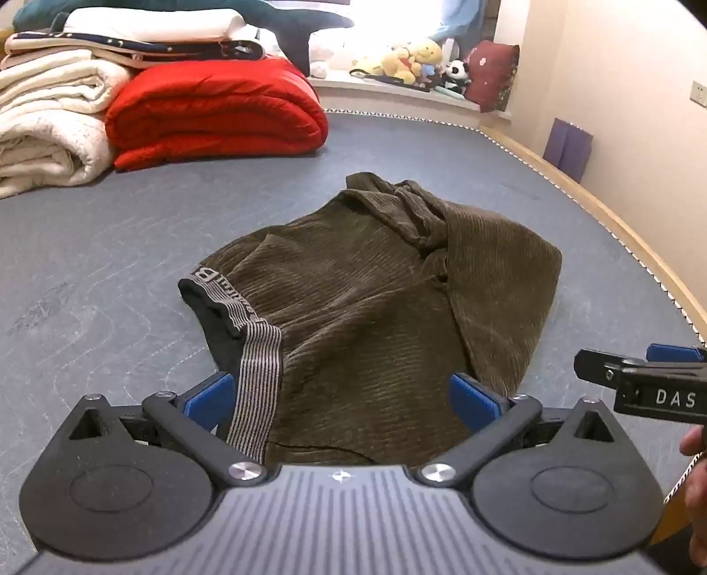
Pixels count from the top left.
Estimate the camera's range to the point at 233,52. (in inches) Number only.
25.7
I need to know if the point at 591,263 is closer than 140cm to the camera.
yes
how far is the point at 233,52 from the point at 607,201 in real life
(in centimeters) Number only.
150.0
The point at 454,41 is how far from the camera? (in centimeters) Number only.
136.3
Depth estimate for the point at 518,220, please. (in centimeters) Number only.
69.3
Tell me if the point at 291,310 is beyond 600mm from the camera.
no
